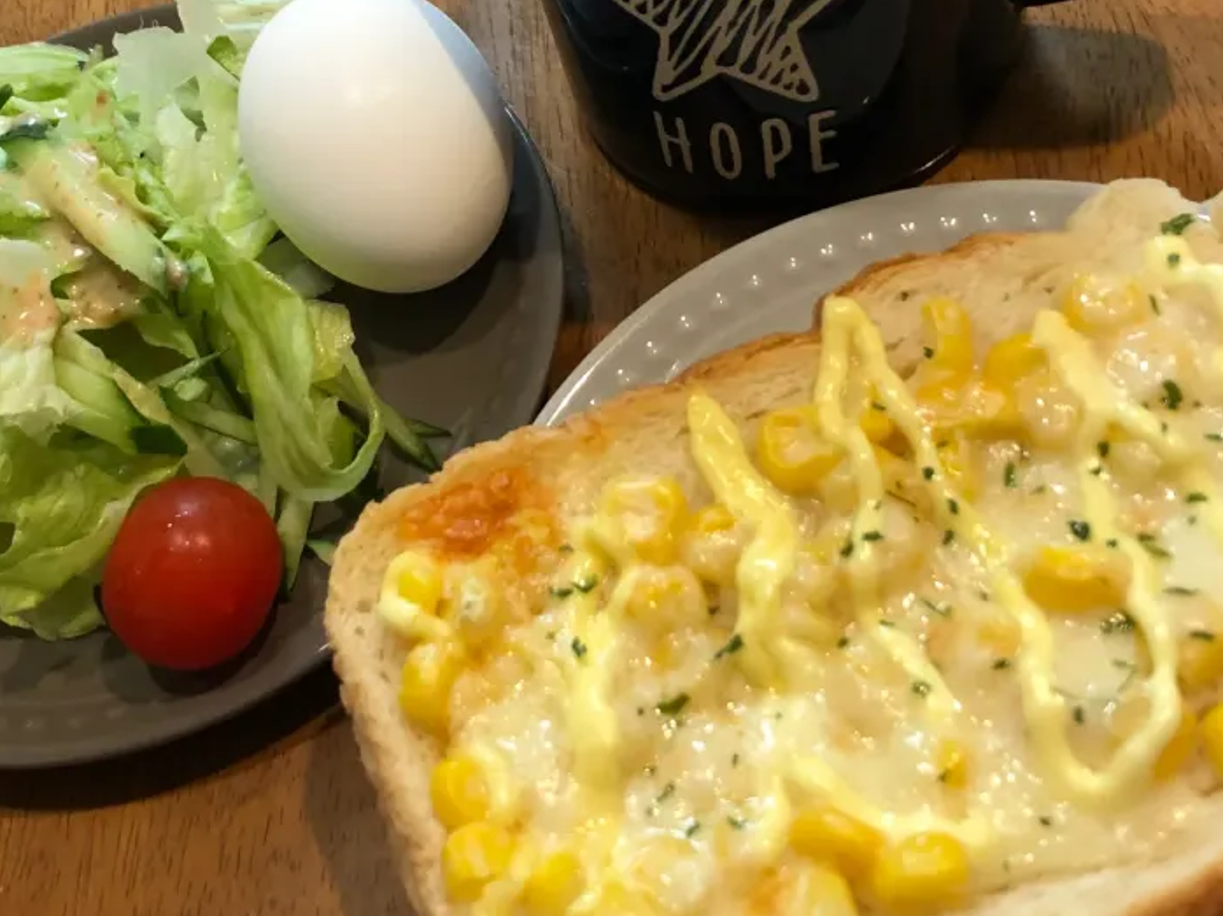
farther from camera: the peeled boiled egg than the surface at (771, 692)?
Yes.
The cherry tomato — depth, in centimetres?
Roughly 35.1cm.
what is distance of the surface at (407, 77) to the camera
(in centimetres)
Roughly 38.1cm.
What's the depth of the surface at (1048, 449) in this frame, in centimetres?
Roughly 33.2cm.
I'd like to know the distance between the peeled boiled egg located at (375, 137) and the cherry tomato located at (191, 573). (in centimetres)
Roughly 7.9cm.
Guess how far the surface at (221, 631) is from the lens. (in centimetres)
Roughly 35.2cm.
